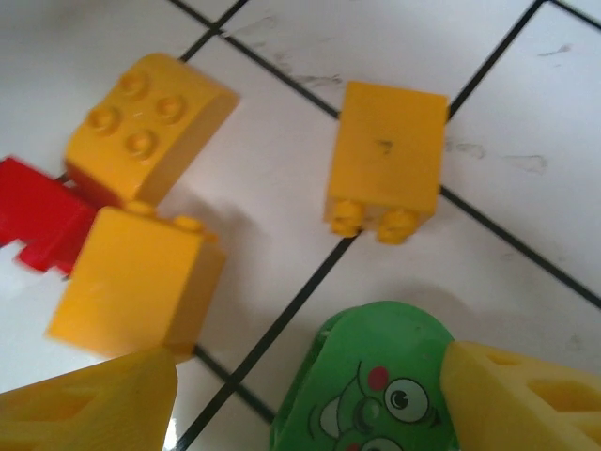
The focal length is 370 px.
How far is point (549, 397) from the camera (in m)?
0.07
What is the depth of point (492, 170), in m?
0.14
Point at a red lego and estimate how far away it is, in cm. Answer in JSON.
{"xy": [42, 215], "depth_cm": 10.6}
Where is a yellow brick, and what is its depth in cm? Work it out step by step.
Location: (136, 141)
Endpoints: (91, 199), (194, 69)
Size in pixels = sqrt((194 - 91)**2 + (199 - 69)**2) = 166 px
Actual size ~ 6.1 cm
Depth = focal length * actual size / size in pixels = 370 * 6.1 / 166 = 13.6 cm
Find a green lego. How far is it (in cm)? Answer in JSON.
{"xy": [366, 394], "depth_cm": 9.0}
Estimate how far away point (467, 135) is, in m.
0.14
